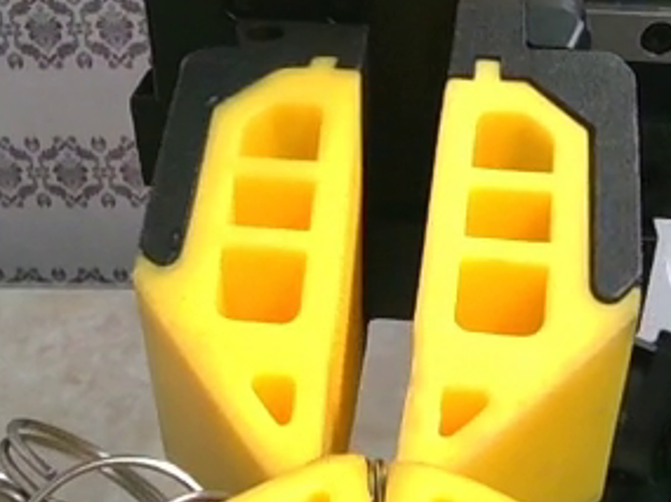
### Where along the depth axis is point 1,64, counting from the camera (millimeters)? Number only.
773

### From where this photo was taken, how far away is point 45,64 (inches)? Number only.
30.3

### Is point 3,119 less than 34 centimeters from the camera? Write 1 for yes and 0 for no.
0

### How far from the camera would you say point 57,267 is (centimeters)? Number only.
87.6

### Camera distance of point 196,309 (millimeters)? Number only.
110

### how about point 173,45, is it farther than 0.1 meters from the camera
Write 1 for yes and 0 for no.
1

